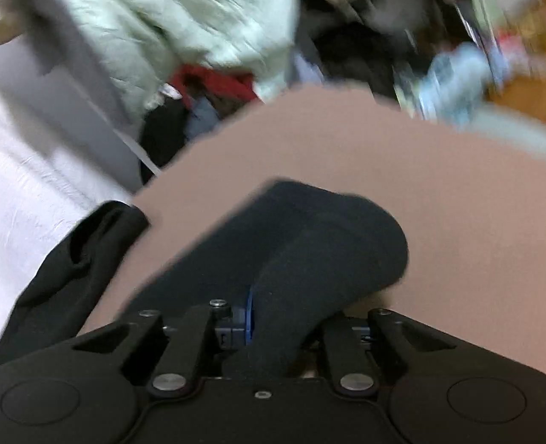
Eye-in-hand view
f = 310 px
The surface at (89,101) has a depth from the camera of 59.9 centimetres.
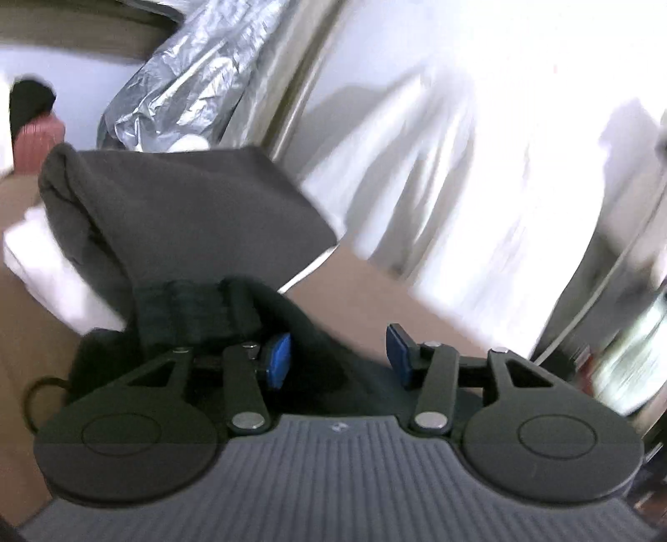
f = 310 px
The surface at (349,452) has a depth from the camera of 5.7 centimetres.
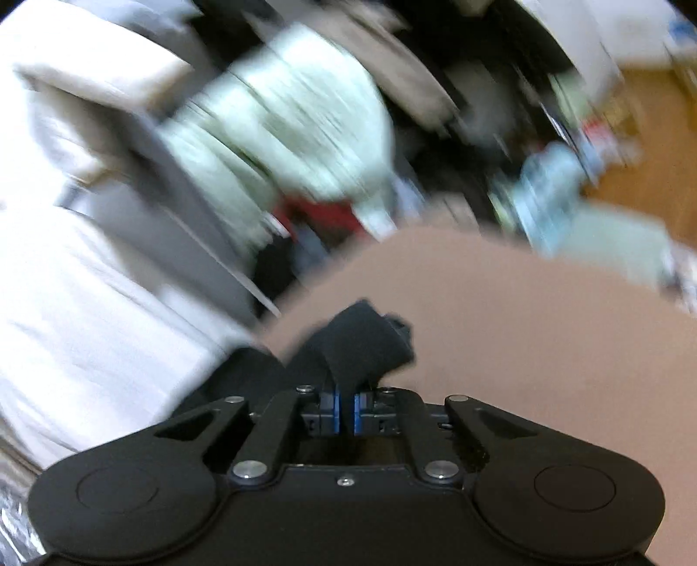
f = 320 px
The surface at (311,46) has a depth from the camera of 57.2 centimetres.
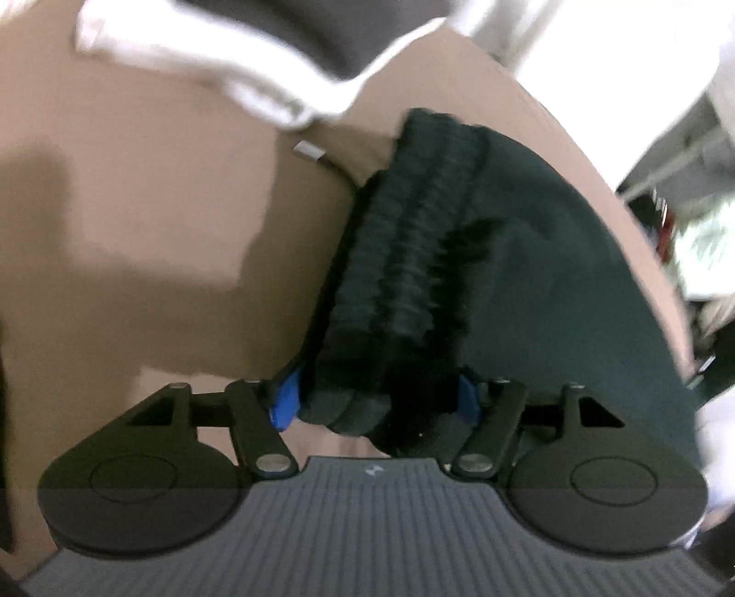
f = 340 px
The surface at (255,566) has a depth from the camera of 4.0 centimetres.
